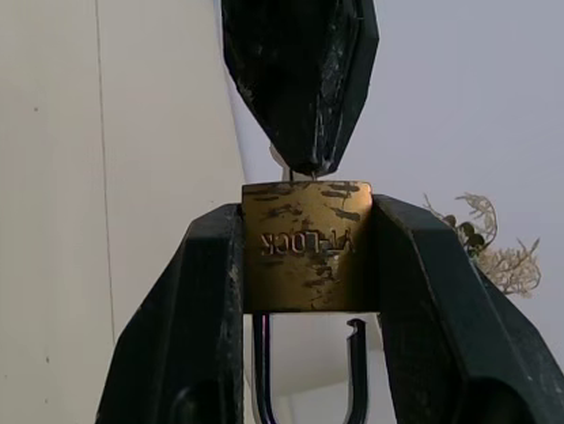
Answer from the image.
1. From the camera's point of view, which is nearer: the point at [404, 211] or the point at [462, 345]?
The point at [462, 345]
2. How far would I have to move to get from the point at [462, 345] to the point at [404, 211] in a straight line?
About 0.032 metres
3. Distance of the point at [37, 256] relative to the point at [294, 162]?
About 0.221 metres
4. Looking at this photo, what's the depth of the point at [333, 245]?
About 0.094 metres
5. Please report the distance between the lens and the point at [23, 148].
About 0.286 metres
6. In three-dimensional space, how far apart are the point at [333, 245] and the point at [75, 169]?
About 0.279 metres
7. depth from camera for the point at [75, 169]
About 0.332 metres
8. which is nearer, the point at [294, 162] or the point at [37, 256]
The point at [294, 162]
